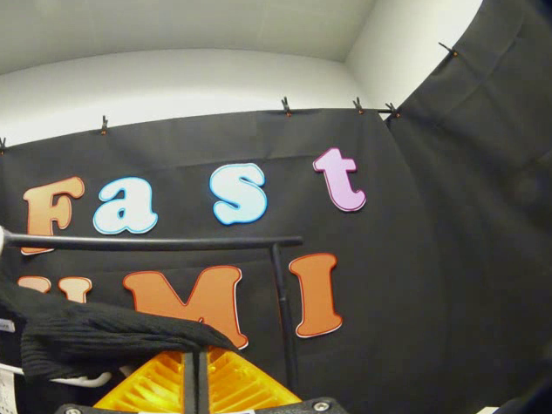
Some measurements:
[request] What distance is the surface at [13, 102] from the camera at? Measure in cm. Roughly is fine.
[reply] 129 centimeters.
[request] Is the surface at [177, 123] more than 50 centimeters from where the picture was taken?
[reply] Yes.
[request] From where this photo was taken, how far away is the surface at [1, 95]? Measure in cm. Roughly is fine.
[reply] 125 centimeters.
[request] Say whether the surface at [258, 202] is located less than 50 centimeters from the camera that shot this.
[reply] No.
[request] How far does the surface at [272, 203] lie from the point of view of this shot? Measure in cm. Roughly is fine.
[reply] 96 centimeters.
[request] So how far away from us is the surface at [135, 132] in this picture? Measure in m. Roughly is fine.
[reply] 1.00 meters.
